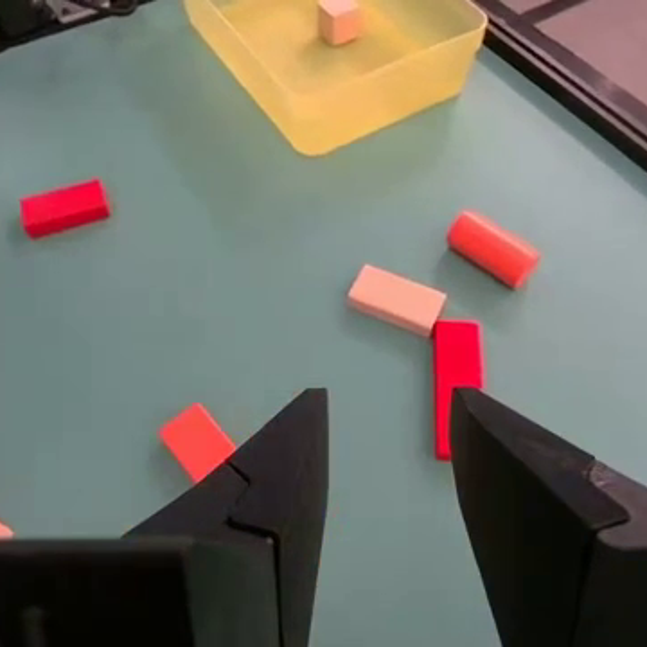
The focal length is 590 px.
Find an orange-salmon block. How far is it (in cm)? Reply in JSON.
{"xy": [396, 299], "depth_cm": 39.5}
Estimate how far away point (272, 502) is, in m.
0.065
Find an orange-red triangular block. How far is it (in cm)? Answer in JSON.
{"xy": [193, 437], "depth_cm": 34.6}
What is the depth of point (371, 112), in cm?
47.3
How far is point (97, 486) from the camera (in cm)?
34.5
